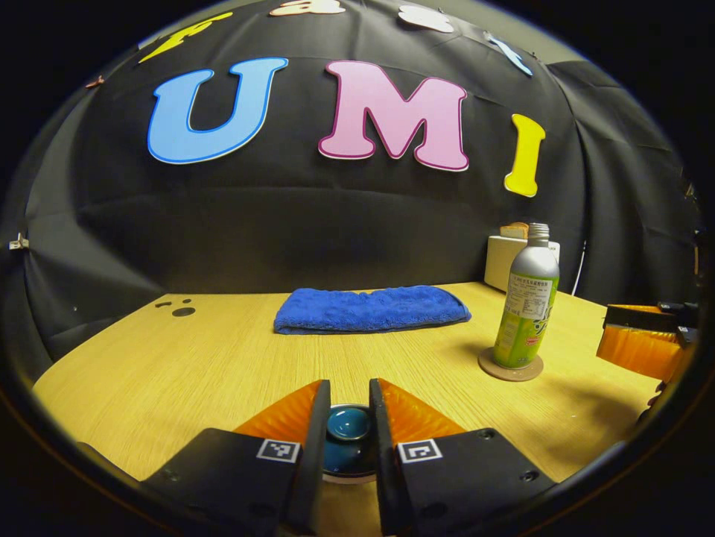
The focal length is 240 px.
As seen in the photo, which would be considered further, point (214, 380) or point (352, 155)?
point (352, 155)

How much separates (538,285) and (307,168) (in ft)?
1.56

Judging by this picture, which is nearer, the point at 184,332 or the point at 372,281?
the point at 184,332

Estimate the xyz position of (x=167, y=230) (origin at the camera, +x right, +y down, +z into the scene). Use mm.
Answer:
(-445, -104, 432)

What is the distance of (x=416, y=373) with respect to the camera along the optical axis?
0.26 meters

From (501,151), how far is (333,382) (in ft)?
2.49

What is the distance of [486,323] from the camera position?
406mm

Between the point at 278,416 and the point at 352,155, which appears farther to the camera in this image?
the point at 352,155

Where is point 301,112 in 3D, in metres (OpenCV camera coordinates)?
(-0.120, -0.384, 0.408)

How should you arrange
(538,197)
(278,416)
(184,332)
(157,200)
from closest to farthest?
(278,416) → (184,332) → (157,200) → (538,197)

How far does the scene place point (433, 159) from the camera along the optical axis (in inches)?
20.00

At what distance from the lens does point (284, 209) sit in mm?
492

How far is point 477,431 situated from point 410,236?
0.55 meters

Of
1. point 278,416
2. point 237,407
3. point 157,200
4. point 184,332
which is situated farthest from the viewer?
point 157,200

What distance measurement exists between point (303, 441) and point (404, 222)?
21.71 inches

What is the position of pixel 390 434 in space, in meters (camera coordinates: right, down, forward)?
(0.014, 0.076, 0.076)

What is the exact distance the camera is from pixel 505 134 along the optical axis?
1.700ft

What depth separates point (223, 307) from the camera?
1.567 feet

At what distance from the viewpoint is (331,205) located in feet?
1.68

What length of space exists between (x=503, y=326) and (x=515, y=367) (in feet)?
0.22

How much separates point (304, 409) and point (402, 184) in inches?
21.15

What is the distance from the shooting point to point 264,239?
1.673 ft

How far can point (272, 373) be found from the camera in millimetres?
256
